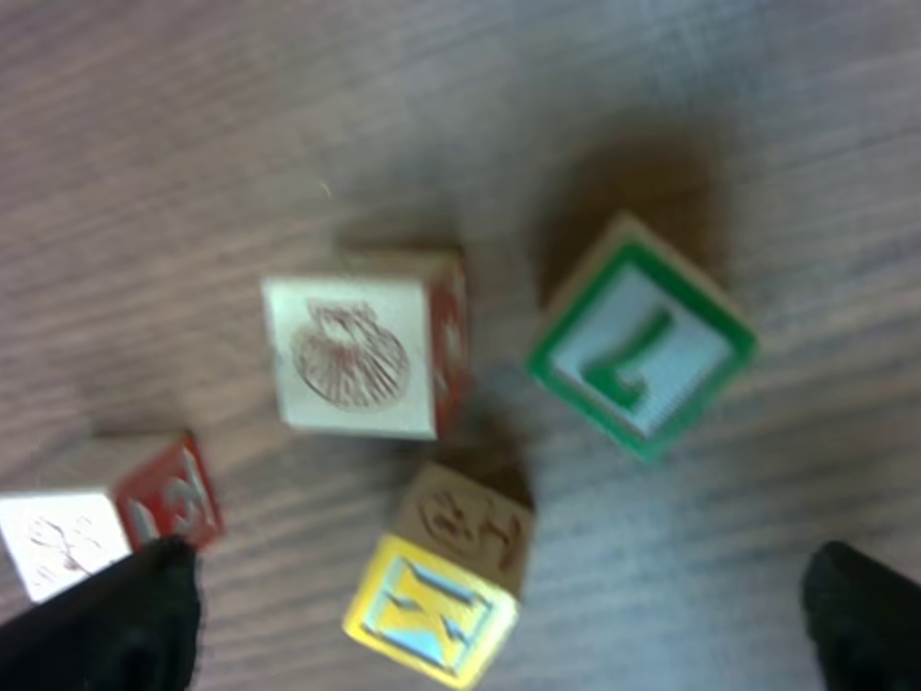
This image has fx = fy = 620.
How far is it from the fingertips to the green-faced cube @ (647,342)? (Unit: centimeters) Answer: 4.2
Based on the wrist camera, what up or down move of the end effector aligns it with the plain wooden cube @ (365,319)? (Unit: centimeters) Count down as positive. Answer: -2.8
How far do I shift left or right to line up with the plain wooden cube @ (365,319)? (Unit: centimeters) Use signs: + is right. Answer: -2.7
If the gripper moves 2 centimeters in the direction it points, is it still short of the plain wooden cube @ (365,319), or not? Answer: Yes.
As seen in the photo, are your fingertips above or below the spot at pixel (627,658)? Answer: Above.
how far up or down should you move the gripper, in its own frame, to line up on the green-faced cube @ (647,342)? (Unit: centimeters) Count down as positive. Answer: -2.8
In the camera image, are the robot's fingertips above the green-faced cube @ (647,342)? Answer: No.
